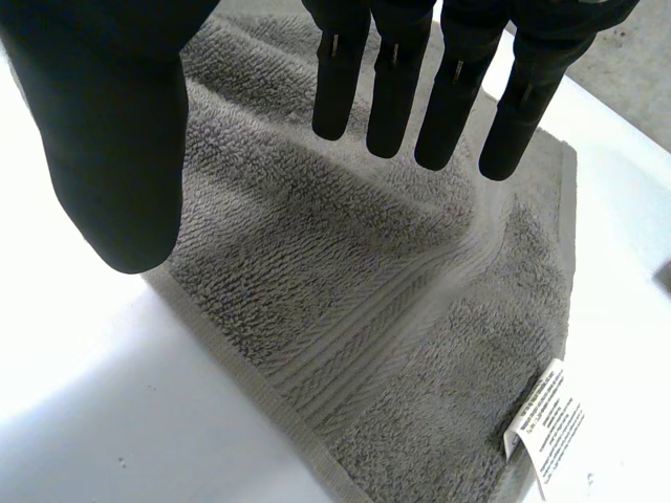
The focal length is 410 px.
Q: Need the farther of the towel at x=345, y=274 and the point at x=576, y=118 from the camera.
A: point at x=576, y=118
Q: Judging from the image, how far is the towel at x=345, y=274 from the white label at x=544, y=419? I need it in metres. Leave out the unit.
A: 0.111
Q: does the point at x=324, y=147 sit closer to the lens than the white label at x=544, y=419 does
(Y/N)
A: N
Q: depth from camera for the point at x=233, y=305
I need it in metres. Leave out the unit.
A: 0.159
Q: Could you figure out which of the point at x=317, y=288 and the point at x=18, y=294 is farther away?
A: point at x=317, y=288
